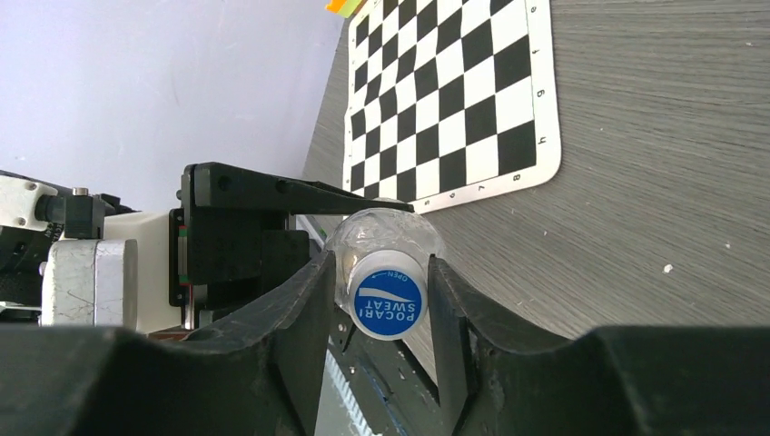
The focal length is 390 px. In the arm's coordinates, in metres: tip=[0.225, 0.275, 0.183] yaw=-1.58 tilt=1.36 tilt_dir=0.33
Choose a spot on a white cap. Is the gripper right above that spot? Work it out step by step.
White cap: at (386, 290)
Going straight down, the gripper lands at: (379, 263)
Offset right in the image ≈ 0.006 m
Offset up in the image ≈ -0.011 m
Image right, in the arm's axes = (cos(yaw), sin(yaw)) = (cos(-1.58), sin(-1.58)) = (-0.009, -1.000)
Image up, in the arm's axes = (-sin(yaw), cos(yaw)) = (1.000, -0.009)
Move = offset right × image right + offset up × image up = 0.006 × (-0.009, -1.000) + (-0.011) × (1.000, -0.009) = (-0.011, -0.006) m
Target = tip + move = (0.225, 0.275) + (-0.011, -0.006) = (0.214, 0.269) m
Length of the move = √((-0.011)² + (-0.006)²) = 0.013 m
Lined up (within 0.02 m)? 0.013 < 0.02, so yes
